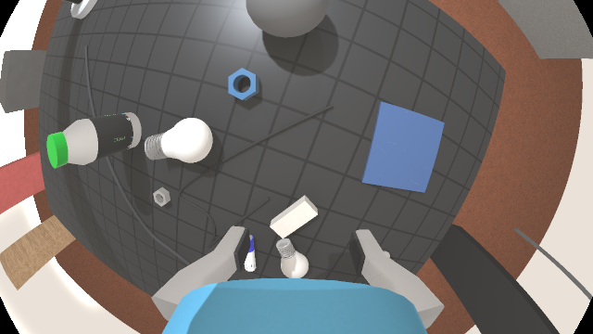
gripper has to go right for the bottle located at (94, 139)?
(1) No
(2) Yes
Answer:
(1)
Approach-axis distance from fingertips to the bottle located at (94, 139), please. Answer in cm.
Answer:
1.5 cm
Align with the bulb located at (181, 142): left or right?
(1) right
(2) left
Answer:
(2)
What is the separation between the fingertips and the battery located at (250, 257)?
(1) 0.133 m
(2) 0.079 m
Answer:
(1)
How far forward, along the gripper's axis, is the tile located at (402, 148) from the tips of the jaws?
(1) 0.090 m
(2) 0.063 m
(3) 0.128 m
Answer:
(1)
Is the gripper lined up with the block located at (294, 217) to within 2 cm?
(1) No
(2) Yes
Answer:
(1)
